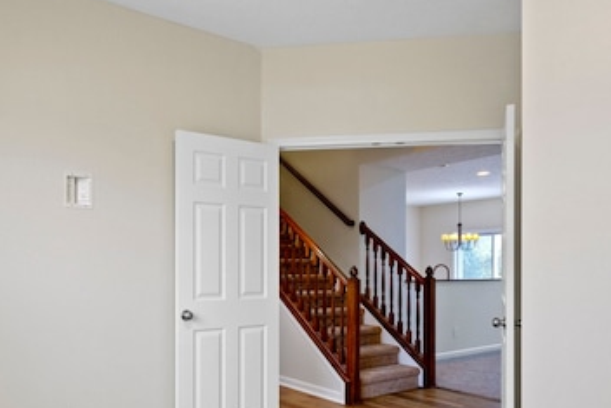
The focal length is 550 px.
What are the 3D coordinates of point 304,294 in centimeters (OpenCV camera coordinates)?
(-2, 92, 553)

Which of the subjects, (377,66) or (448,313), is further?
(448,313)

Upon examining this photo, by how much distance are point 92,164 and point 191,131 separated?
684 millimetres

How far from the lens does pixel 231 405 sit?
11.2ft

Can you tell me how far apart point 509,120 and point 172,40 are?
6.60 feet

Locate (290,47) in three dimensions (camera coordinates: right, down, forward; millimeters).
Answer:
(-109, -1045, 3886)

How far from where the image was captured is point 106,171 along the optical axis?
311cm

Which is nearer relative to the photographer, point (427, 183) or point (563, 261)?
point (563, 261)

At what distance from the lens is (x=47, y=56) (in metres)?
2.95

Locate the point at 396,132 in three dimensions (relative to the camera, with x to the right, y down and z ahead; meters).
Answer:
(0.58, -0.45, 3.72)

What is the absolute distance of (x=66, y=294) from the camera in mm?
2883

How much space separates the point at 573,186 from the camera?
233cm

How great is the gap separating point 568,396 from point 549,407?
0.10m

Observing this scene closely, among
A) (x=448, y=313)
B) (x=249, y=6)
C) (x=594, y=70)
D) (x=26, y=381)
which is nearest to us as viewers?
(x=594, y=70)

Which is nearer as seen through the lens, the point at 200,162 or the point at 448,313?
the point at 200,162

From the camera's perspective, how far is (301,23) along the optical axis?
3519 mm

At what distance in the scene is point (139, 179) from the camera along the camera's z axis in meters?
3.24

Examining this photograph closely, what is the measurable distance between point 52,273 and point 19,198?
0.42m

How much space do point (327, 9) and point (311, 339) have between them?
3.03 meters

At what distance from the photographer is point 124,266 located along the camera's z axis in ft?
10.3

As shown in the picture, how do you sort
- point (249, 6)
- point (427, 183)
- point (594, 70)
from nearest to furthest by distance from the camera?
point (594, 70)
point (249, 6)
point (427, 183)

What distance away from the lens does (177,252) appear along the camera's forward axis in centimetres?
328

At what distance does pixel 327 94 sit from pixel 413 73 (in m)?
0.57
